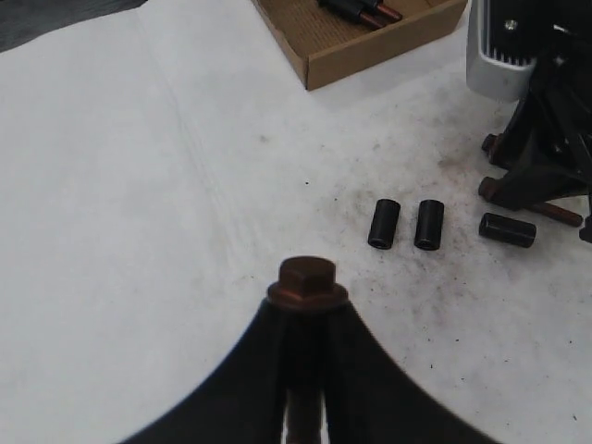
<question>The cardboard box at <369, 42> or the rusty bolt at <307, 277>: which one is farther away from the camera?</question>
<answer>The more distant is the cardboard box.</answer>
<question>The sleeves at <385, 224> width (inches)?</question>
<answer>0.6 in</answer>
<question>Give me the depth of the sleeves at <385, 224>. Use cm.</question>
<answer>The camera is 32.9 cm from the sleeves at <385, 224>.</answer>
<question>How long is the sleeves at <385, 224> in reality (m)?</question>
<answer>I make the sleeves at <385, 224> about 0.036 m.</answer>
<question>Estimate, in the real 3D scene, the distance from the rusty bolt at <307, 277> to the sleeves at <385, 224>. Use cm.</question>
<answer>23.2 cm or so.</answer>
